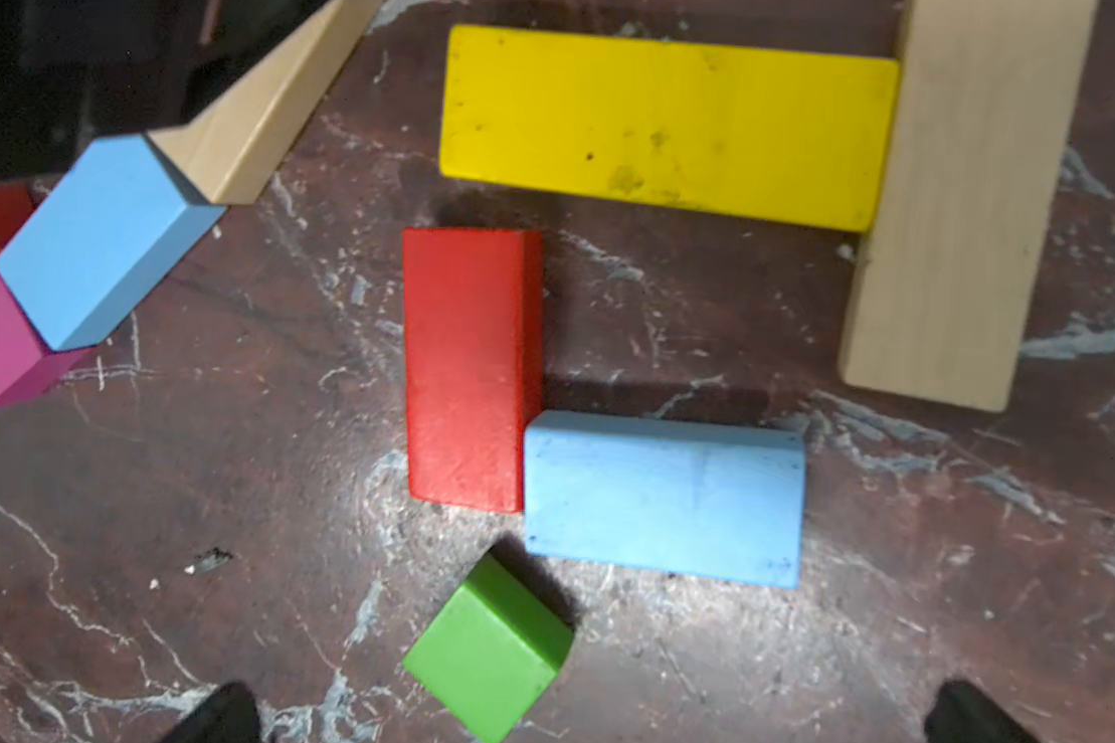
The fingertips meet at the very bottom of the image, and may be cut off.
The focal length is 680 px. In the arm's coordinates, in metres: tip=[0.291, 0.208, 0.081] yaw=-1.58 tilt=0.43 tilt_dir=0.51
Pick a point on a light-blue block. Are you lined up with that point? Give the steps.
Light-blue block: pixel (670, 497)
Spot straight below the gripper: (650, 552)
Offset right in the image ≈ 0.004 m
Offset up in the image ≈ 0.012 m
Image right, in the arm's axes = (cos(yaw), sin(yaw)) = (cos(-1.58), sin(-1.58)) = (-0.009, -1.000)
Image up, in the arm's axes = (-sin(yaw), cos(yaw)) = (1.000, -0.009)
Move = offset right · image right + offset up · image up = 0.004 · (-0.009, -1.000) + 0.012 · (1.000, -0.009) = (0.012, -0.004) m
Target = tip + move = (0.291, 0.208) + (0.012, -0.004) = (0.303, 0.204) m
Length of the move = √(0.012² + (-0.004)²) = 0.013 m
Lined up (within 0.02 m)? 0.013 < 0.02, so yes
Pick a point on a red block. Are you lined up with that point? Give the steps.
Red block: pixel (476, 379)
Spot straight below the gripper: (650, 552)
Offset right in the image ≈ -0.040 m
Offset up in the image ≈ 0.035 m
Image right, in the arm's axes = (cos(yaw), sin(yaw)) = (cos(-1.58), sin(-1.58)) = (-0.009, -1.000)
Image up, in the arm's axes = (-sin(yaw), cos(yaw)) = (1.000, -0.009)
Move = offset right · image right + offset up · image up = -0.040 · (-0.009, -1.000) + 0.035 · (1.000, -0.009) = (0.035, 0.040) m
Target = tip + move = (0.291, 0.208) + (0.035, 0.040) = (0.326, 0.248) m
Length of the move = √(0.035² + 0.040²) = 0.053 m
Lined up (within 0.02 m)? 0.053 ≥ 0.02, so no
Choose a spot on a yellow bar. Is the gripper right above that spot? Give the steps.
Yellow bar: pixel (743, 132)
Spot straight below the gripper: (650, 552)
Offset right in the image ≈ 0.017 m
Offset up in the image ≈ 0.083 m
Image right, in the arm's axes = (cos(yaw), sin(yaw)) = (cos(-1.58), sin(-1.58)) = (-0.009, -1.000)
Image up, in the arm's axes = (-sin(yaw), cos(yaw)) = (1.000, -0.009)
Move = offset right · image right + offset up · image up = 0.017 · (-0.009, -1.000) + 0.083 · (1.000, -0.009) = (0.083, -0.018) m
Target = tip + move = (0.291, 0.208) + (0.083, -0.018) = (0.374, 0.190) m
Length of the move = √(0.083² + (-0.018)²) = 0.085 m
Lined up (within 0.02 m)? 0.085 ≥ 0.02, so no
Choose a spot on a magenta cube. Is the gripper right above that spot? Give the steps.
Magenta cube: pixel (6, 358)
Spot straight below the gripper: (650, 552)
Offset right in the image ≈ -0.179 m
Offset up in the image ≈ 0.033 m
Image right, in the arm's axes = (cos(yaw), sin(yaw)) = (cos(-1.58), sin(-1.58)) = (-0.009, -1.000)
Image up, in the arm's axes = (-sin(yaw), cos(yaw)) = (1.000, -0.009)
Move = offset right · image right + offset up · image up = -0.179 · (-0.009, -1.000) + 0.033 · (1.000, -0.009) = (0.035, 0.179) m
Target = tip + move = (0.291, 0.208) + (0.035, 0.179) = (0.326, 0.387) m
Length of the move = √(0.035² + 0.179²) = 0.182 m
Lined up (within 0.02 m)? 0.182 ≥ 0.02, so no
